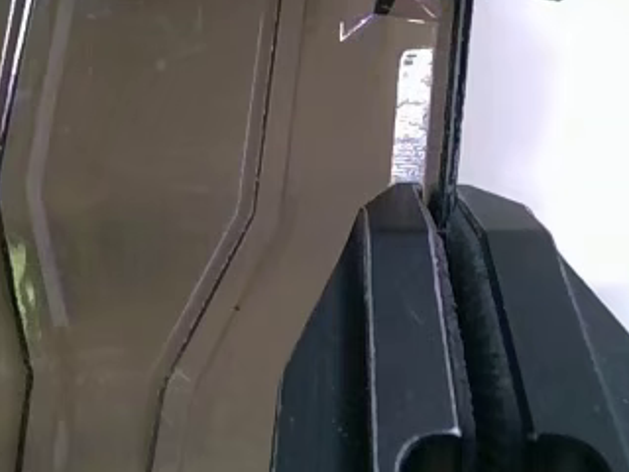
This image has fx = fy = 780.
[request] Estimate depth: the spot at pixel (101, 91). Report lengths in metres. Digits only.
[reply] 0.117
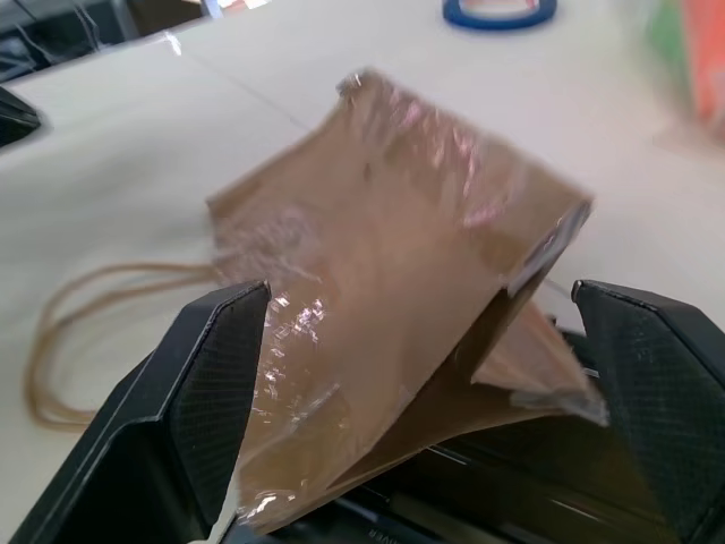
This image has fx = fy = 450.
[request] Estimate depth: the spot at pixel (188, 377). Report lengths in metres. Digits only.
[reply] 0.063
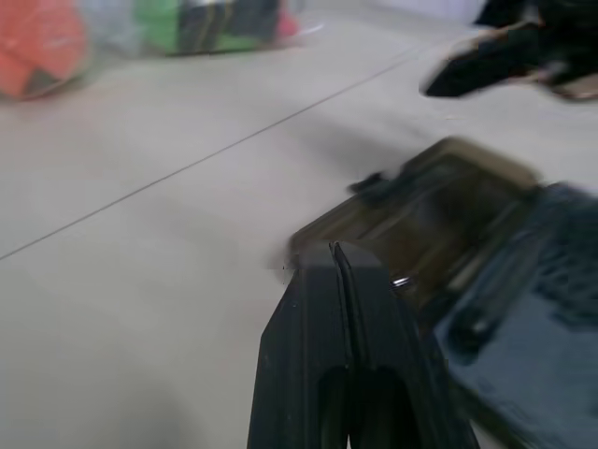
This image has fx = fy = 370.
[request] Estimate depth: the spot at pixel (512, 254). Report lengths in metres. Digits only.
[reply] 0.202
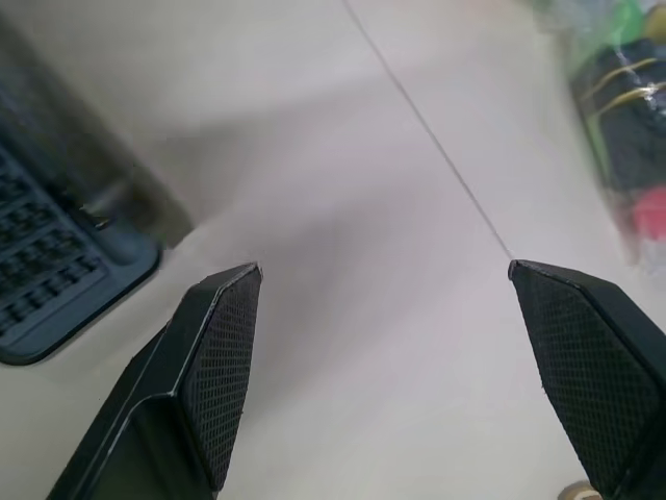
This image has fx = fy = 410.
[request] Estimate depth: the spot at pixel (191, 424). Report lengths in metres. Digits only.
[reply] 0.060
